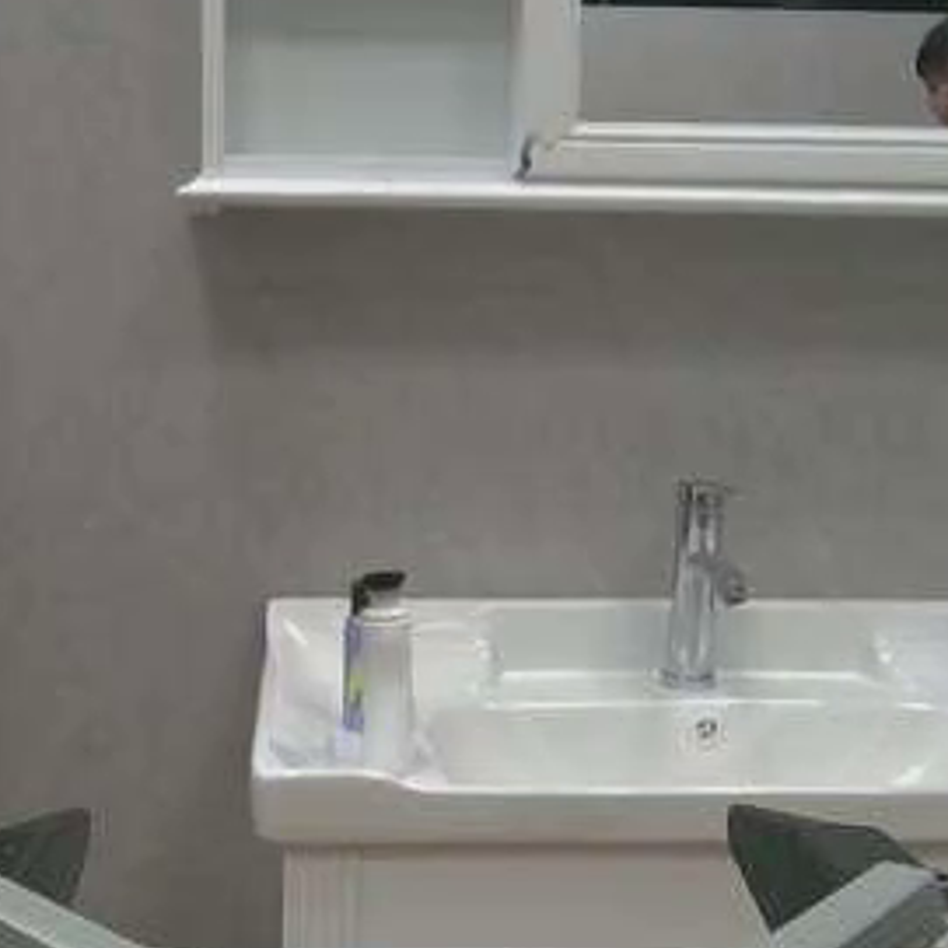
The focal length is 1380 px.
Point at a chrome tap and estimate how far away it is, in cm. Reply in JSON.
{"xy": [704, 578], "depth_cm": 125.2}
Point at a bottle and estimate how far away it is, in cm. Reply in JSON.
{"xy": [379, 631], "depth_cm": 98.1}
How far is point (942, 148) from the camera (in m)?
1.169
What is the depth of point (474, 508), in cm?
132.4
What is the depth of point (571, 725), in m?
1.221
